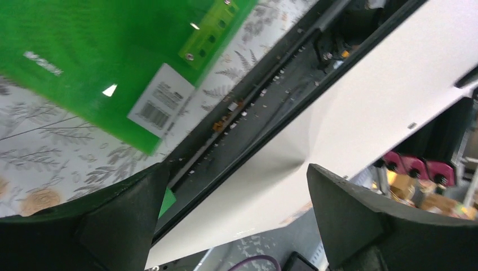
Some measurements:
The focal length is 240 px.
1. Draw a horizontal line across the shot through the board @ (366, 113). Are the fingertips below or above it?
Below.
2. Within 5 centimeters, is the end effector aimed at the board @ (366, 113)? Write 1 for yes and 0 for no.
0
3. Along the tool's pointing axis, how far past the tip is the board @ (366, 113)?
1.2 centimeters.
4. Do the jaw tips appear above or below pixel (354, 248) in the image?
Above.
